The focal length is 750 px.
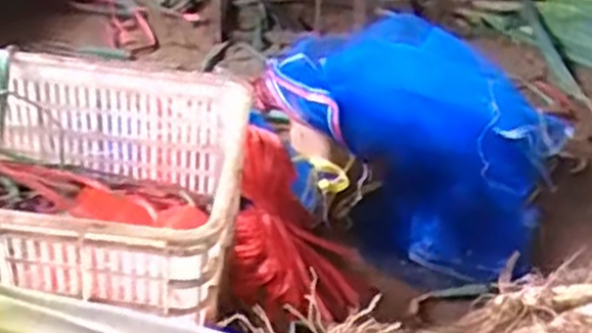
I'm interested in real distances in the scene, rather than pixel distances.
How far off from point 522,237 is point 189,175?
0.499m

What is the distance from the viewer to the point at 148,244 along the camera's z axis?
28.00 inches

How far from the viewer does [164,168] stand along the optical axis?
1.037 metres

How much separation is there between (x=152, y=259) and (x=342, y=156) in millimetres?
459

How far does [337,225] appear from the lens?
3.896 feet

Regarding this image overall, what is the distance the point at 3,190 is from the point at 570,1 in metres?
1.351

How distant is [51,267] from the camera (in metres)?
0.760

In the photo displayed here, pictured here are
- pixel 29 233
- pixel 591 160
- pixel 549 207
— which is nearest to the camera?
pixel 29 233

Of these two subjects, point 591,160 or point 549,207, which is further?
point 591,160

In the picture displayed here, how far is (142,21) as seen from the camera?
5.524 ft

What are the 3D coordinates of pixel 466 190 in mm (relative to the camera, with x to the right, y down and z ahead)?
(243, 34, 1068)

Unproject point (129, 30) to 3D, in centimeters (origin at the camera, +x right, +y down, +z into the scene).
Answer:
(-37.4, -30.6, 168.4)

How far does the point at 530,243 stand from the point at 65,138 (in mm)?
680

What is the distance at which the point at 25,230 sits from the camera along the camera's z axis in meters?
0.718

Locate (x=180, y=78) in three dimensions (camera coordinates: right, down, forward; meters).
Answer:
(-0.149, -0.114, 0.965)

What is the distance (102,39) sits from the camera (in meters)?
1.723

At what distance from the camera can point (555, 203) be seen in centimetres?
128.9

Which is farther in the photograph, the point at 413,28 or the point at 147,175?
the point at 413,28

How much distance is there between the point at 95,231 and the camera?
27.58 inches

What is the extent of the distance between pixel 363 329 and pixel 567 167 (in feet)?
3.221

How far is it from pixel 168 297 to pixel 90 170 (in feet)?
1.160

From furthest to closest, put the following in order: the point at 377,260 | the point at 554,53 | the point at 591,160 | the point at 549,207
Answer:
the point at 554,53, the point at 591,160, the point at 549,207, the point at 377,260

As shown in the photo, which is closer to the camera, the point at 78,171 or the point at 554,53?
the point at 78,171
